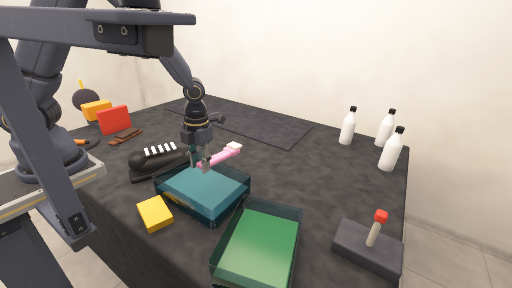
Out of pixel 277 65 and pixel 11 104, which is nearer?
pixel 11 104

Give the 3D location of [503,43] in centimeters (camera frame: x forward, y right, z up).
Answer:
(115.3, 128.1, 52.0)

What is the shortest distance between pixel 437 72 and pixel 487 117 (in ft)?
1.24

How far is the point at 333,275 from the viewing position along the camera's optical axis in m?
0.61

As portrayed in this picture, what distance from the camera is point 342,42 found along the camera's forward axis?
1553 millimetres

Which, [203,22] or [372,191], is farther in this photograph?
[203,22]

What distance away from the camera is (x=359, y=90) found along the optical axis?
161.2 cm

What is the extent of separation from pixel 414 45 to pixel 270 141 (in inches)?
41.64

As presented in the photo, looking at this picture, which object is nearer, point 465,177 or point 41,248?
point 41,248

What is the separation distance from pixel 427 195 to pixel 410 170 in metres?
0.22

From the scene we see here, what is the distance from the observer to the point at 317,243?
27.50 inches

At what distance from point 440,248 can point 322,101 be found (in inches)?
51.95

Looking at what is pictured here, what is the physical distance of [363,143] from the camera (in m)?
1.31

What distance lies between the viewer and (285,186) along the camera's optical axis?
93.5cm

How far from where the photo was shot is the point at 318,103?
5.960 feet

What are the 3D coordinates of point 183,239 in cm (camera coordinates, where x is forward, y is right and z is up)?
(69.1, -22.5, -29.6)

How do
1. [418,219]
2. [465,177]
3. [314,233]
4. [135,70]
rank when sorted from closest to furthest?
1. [314,233]
2. [465,177]
3. [418,219]
4. [135,70]

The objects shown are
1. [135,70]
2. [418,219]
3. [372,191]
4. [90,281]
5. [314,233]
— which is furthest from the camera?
[135,70]

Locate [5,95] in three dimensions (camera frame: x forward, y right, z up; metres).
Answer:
(0.274, -0.308, 0.060)

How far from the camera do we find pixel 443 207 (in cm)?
160.7

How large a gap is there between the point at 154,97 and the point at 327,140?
2.58 m

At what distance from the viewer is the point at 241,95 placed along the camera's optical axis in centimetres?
221.6

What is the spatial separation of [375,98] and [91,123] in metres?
1.86
